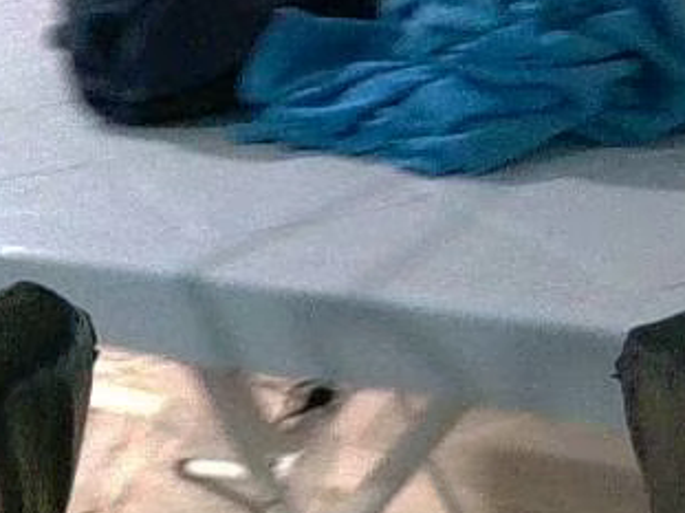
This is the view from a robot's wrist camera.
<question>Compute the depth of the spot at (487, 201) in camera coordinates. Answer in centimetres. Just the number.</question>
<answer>39.1</answer>
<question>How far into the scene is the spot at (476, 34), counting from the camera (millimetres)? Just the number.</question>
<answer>416</answer>
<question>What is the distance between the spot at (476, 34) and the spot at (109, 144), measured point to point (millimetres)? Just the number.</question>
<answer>185</answer>
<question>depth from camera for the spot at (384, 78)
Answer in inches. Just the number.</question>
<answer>16.8</answer>
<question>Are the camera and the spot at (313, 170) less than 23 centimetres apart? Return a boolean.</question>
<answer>False</answer>
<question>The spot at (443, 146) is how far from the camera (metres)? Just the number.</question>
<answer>0.406</answer>
